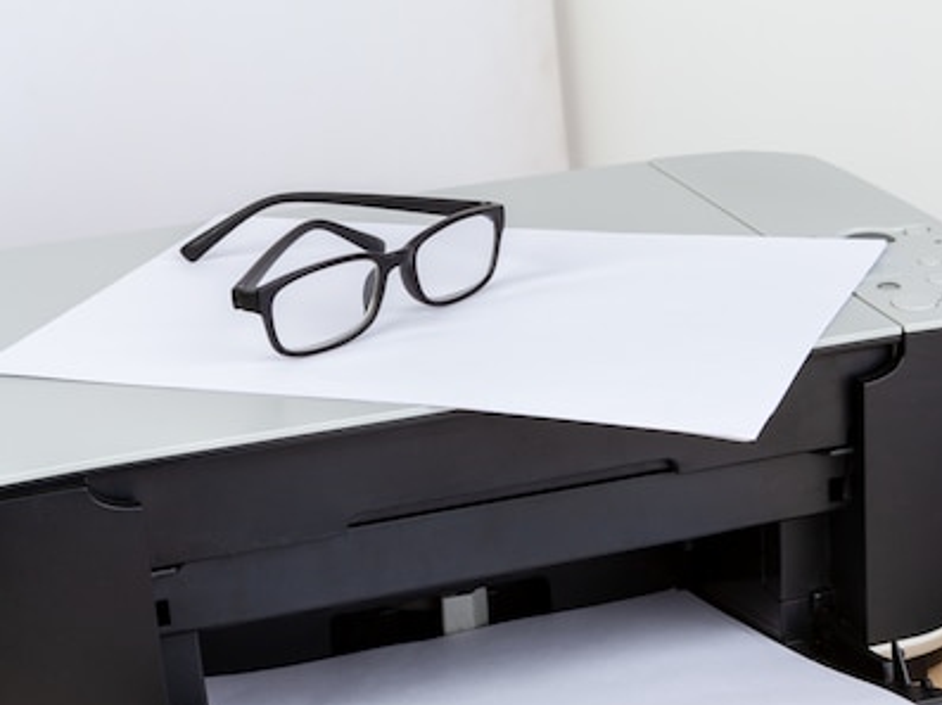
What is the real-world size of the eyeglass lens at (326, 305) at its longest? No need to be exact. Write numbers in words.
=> Five centimetres.
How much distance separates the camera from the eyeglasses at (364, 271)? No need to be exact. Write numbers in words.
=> One hundred forty-two centimetres.
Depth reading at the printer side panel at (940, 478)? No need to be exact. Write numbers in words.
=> One hundred thirty-seven centimetres.
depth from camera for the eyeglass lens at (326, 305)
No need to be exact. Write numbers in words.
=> One hundred thirty-eight centimetres.
